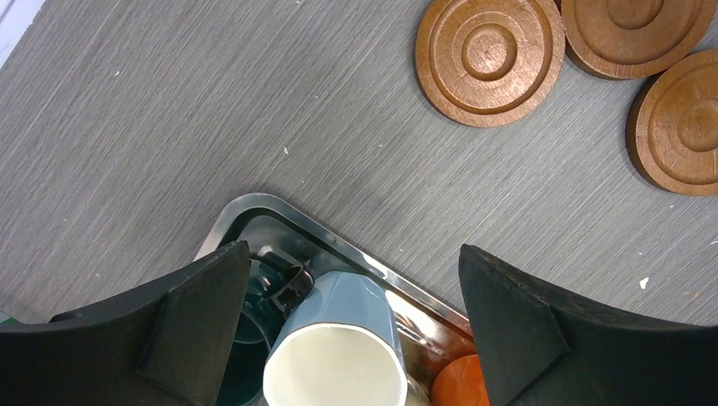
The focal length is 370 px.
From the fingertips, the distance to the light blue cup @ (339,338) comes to 0.090 metres.
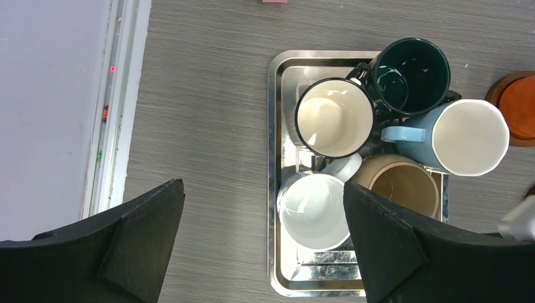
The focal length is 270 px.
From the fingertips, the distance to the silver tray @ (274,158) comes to 0.242 metres.
